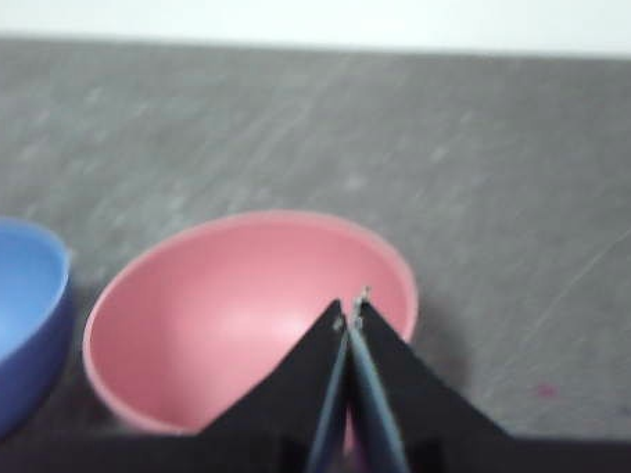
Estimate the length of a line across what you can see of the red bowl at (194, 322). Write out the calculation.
True size ≈ 15.2 cm
Opposite edges: (87, 375), (389, 245)
Size in the image = √((389 − 87)² + (375 − 245)²) = 329 px
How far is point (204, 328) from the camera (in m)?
0.35
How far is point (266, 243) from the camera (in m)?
0.36
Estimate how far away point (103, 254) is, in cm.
45.3
